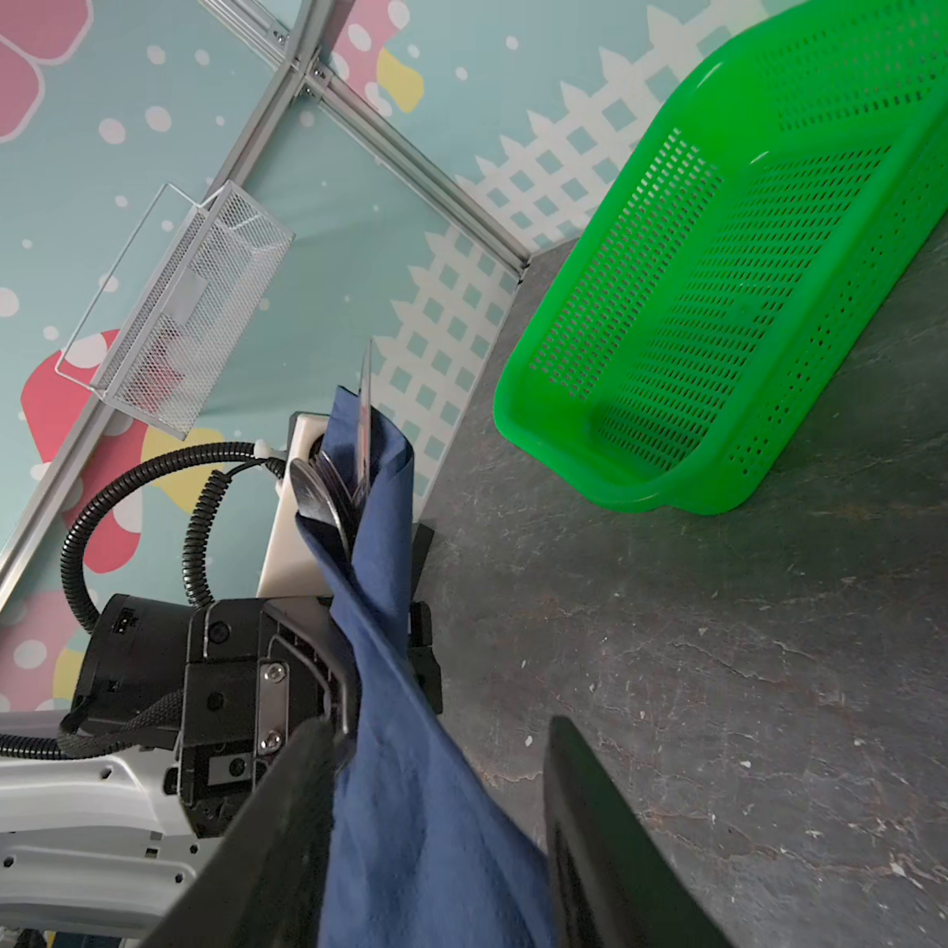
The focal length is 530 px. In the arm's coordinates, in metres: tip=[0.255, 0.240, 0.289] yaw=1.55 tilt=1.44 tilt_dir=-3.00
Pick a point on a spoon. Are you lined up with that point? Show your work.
Spoon: pixel (317, 491)
Going straight down, the gripper lands: right of the picture
Offset right in the picture ≈ -0.047 m
Offset up in the picture ≈ 0.097 m
Picture right, in the arm's axes = (cos(yaw), sin(yaw)) = (cos(1.55), sin(1.55)) = (0.021, 1.000)
Picture up, in the arm's axes = (-sin(yaw), cos(yaw)) = (-1.000, 0.021)
Move = offset right * picture right + offset up * picture up = -0.047 * (0.021, 1.000) + 0.097 * (-1.000, 0.021) = (-0.098, -0.045) m
New position = tip + move = (0.255, 0.240) + (-0.098, -0.045) = (0.157, 0.195) m
Length of the move = sqrt((-0.098)^2 + (-0.045)^2) = 0.108 m
Lined up (within 0.02 m)? 0.108 >= 0.02, so no
